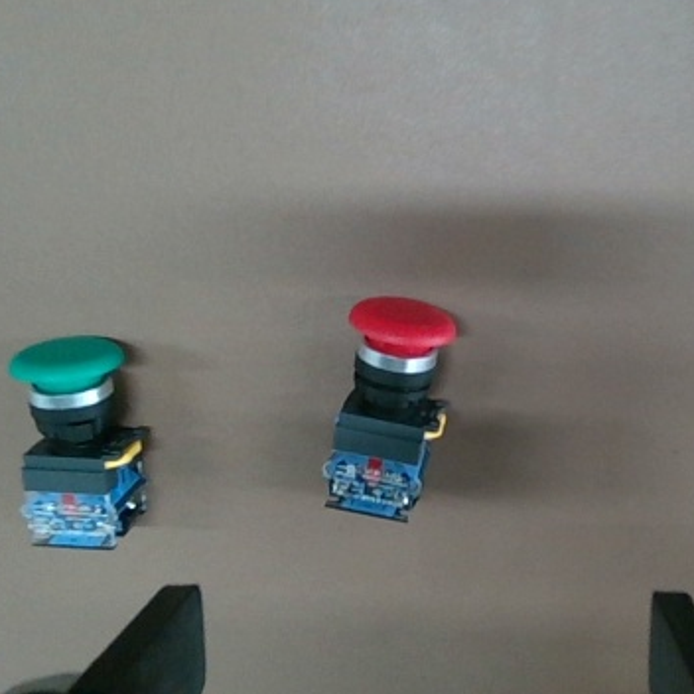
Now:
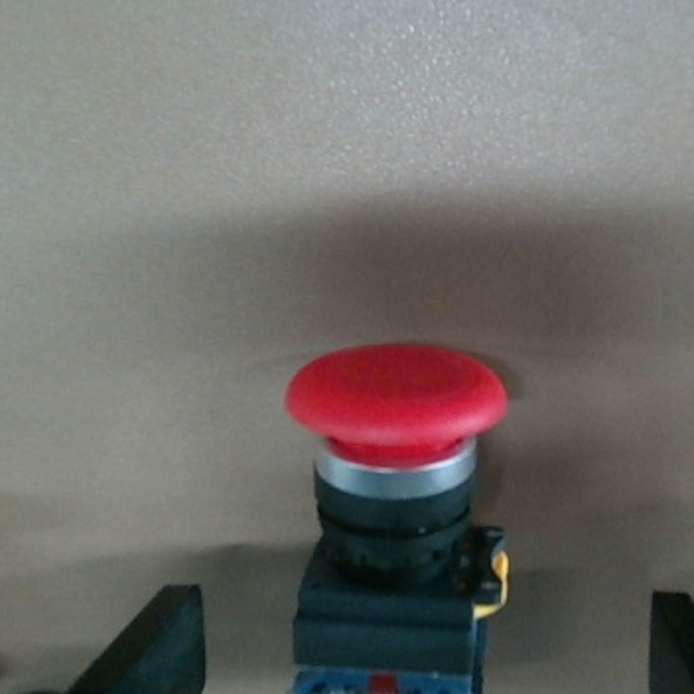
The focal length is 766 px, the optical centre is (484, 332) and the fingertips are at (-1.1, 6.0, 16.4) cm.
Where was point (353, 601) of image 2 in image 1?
[365, 420]
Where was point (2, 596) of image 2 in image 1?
[168, 404]
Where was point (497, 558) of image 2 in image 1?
[440, 414]
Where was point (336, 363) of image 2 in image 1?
[374, 303]
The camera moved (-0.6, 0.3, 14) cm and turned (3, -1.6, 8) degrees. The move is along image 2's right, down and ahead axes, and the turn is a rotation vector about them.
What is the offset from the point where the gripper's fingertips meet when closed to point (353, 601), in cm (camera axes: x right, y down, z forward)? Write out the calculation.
In image 1: (365, 420)
Lens distortion: small
With the camera's turn undone = (365, 420) rotated by (-3, 1.6, -8) degrees = (402, 475)
Parallax in y = 475 - 601 = -126 px
Pixels from centre = 475 - 332 = 143 px
Depth = (focal length * move down - pixels from centre * move ahead) / parallax = (766 * 0.3 - 143 * 14) / (-126) = (229.8 - 2002) / (-126) = -1772.2 / (-126) = 14.1 cm
Right of the camera = (x - centre x) * depth / focal length = (353 - 484) * 14.1 / 766 = -2.4 cm
Down from the camera = (y - centre y) * depth / focal length = (601 - 332) * 14.1 / 766 = 5.0 cm
Offset = (right, down, depth) - fingertips = (-2.4, 5.0, 14.1) - (-1.1, 6.0, 16.4) = (-1.3, -1.0, -2.3) cm
Is that point where the fingertips would close? maybe
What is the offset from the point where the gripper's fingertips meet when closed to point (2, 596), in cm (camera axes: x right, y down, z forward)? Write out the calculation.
In image 1: (168, 404)
Lens distortion: small
With the camera's turn undone = (168, 404) rotated by (-3, 1.6, -8) degrees = (206, 485)
Parallax in x = 206 - 2 = 204 px
Pixels from centre = 206 - 484 = -278 px
Depth = (focal length * move right - pixels from centre * move ahead) / parallax = (766 * (-0.6) - (-278) * 14) / 204 = (-459.6 - (-3892)) / 204 = 3432.4 / 204 = 16.8 cm
Right of the camera ~ -10.7 cm
Down from the camera ~ 5.9 cm
Offset = (right, down, depth) - fingertips = (-10.7, 5.9, 16.8) - (-1.1, 6.0, 16.4) = (-9.6, -0.1, 0.4) cm
Is that point where the fingertips would close? no
